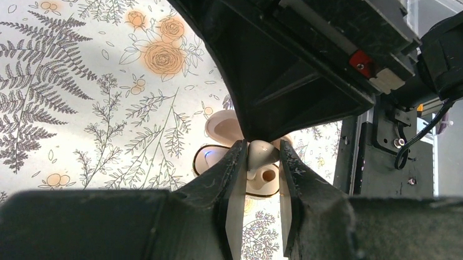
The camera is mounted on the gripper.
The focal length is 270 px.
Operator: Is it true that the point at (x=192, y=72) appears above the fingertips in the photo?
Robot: yes
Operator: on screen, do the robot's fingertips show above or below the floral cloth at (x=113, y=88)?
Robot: below
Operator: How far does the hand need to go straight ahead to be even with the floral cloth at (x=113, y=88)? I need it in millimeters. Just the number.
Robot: 110
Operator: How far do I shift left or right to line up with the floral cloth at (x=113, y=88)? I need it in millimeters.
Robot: left 152
